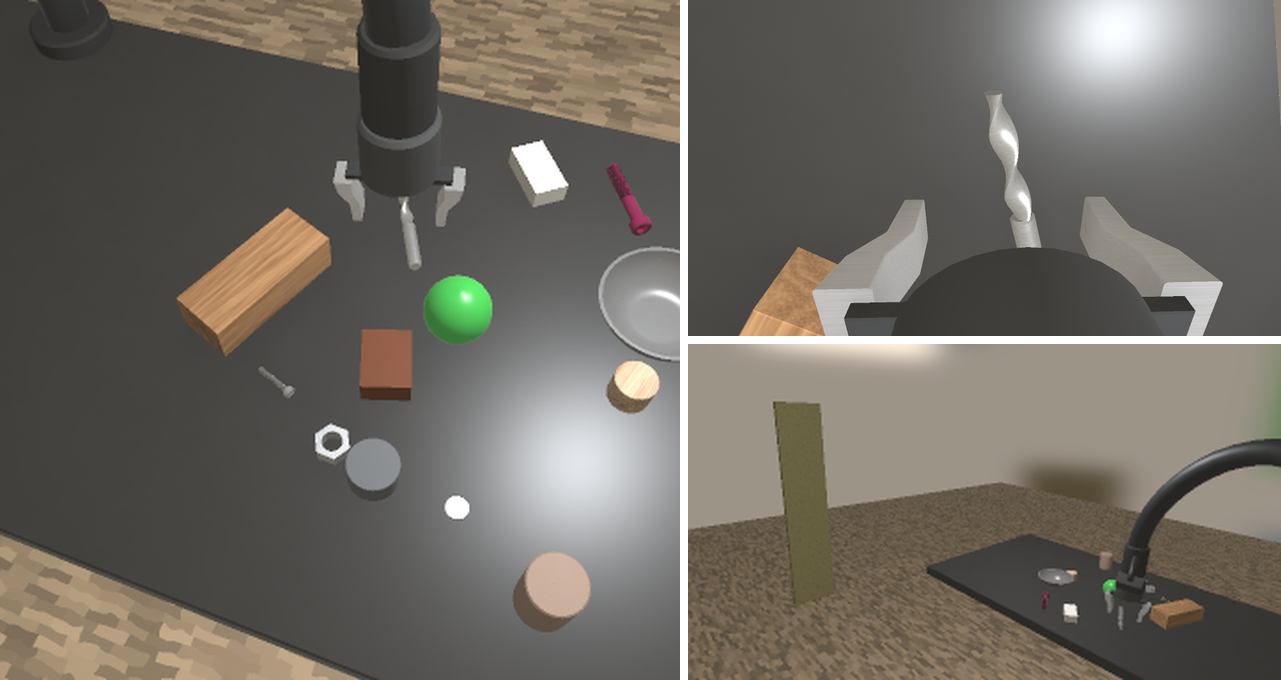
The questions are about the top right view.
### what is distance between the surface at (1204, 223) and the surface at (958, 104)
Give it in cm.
13.6 centimeters

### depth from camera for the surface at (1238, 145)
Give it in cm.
14.7 centimeters

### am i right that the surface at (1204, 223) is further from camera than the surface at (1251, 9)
yep

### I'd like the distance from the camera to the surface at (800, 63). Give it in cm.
12.4 centimeters

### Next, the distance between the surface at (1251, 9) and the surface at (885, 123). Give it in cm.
14.7 centimeters

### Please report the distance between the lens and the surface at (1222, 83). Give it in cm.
13.5 centimeters

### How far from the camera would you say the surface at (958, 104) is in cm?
13.4 centimeters

